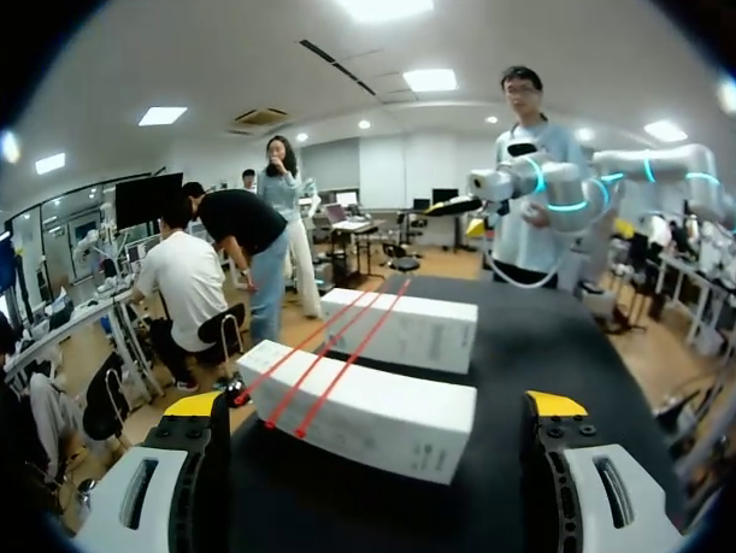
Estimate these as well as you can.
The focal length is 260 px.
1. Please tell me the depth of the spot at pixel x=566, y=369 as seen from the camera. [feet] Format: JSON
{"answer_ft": 1.2}
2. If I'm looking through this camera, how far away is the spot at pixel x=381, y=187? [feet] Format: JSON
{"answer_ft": 16.2}
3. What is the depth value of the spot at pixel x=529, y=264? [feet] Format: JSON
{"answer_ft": 2.7}
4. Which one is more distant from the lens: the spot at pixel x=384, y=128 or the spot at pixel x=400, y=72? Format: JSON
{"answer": "spot at pixel x=384, y=128"}
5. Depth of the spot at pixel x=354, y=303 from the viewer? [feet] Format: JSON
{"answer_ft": 1.5}
